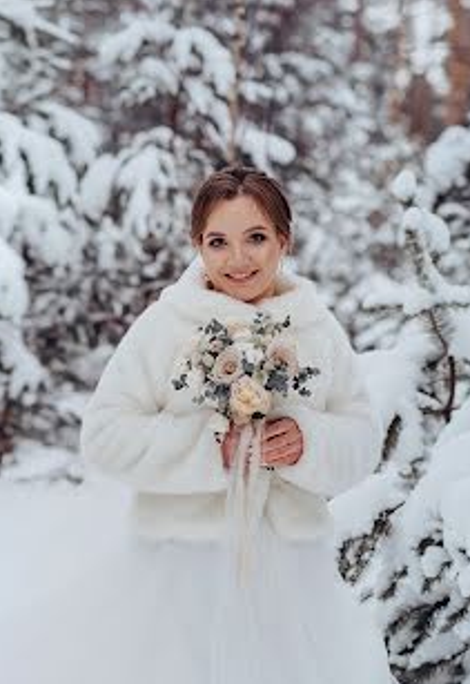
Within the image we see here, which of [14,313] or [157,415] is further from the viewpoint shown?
[14,313]

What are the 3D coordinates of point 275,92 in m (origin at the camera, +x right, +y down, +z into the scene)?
(0.45, -2.84, 13.38)

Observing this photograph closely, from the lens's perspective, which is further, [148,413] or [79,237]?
[79,237]

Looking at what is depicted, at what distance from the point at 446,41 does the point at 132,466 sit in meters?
12.6

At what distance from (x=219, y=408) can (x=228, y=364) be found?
102mm

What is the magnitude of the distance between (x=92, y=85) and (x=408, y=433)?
1505 centimetres

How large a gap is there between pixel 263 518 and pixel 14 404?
7.83 m

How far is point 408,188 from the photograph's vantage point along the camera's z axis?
431 centimetres

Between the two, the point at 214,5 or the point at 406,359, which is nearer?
the point at 406,359

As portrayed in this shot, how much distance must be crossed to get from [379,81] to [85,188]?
14.2 meters

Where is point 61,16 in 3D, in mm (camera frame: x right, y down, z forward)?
(-2260, -4216, 15164)

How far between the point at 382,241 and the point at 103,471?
39.9ft

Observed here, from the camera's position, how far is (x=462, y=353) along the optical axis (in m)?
4.40

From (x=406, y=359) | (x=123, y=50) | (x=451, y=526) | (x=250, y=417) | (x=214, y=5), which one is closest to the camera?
(x=250, y=417)

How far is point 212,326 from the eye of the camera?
104 inches

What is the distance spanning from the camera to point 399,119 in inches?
784

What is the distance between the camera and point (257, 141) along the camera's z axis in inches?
441

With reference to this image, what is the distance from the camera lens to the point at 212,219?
9.29ft

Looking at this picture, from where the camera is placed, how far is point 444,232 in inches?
175

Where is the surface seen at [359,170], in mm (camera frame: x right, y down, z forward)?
(1943, -2671, 18317)

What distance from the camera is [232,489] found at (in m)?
2.67

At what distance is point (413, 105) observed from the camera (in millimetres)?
22780

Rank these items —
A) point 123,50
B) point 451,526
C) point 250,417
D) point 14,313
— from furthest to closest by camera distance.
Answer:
point 123,50 → point 14,313 → point 451,526 → point 250,417
